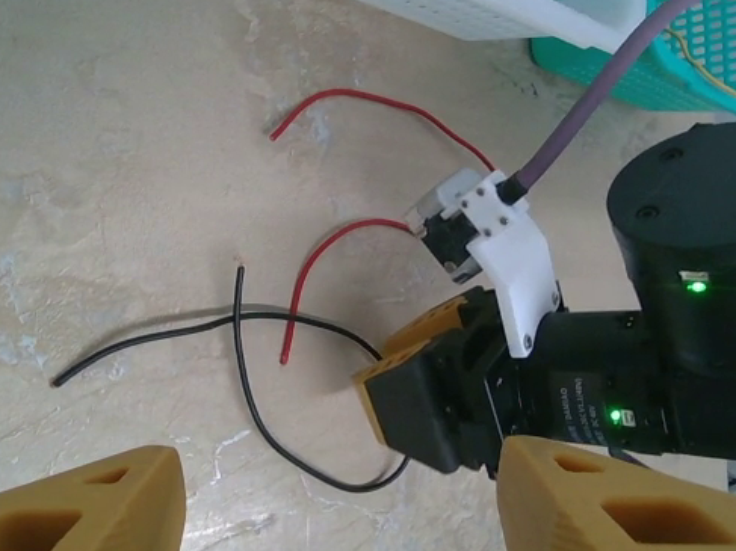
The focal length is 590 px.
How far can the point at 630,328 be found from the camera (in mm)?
233

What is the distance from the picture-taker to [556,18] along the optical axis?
0.940ft

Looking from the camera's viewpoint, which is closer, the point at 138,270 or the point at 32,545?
the point at 32,545

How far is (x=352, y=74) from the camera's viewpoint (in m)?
0.337

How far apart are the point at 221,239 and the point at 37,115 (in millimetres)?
95

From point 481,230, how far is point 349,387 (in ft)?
0.445

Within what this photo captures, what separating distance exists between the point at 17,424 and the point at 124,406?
0.042 m

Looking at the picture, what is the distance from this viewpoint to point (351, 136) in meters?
0.336

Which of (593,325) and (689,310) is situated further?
(593,325)

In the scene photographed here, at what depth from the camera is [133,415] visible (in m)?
0.251

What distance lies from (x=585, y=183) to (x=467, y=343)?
0.996 ft

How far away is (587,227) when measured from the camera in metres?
0.504

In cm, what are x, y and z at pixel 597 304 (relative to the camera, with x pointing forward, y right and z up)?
(51.1, 19.3, -2.4)

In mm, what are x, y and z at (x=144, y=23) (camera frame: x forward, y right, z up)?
(256, -102, 115)

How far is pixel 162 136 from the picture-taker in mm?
261

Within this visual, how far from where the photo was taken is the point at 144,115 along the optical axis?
25.6cm

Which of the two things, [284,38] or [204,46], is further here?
[284,38]

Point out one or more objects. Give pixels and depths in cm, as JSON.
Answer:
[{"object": "lit green LED", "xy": [694, 287], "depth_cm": 17.1}, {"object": "bench", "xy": [35, 120], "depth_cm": 22.6}, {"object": "white bracket", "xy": [504, 248], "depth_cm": 23.8}]
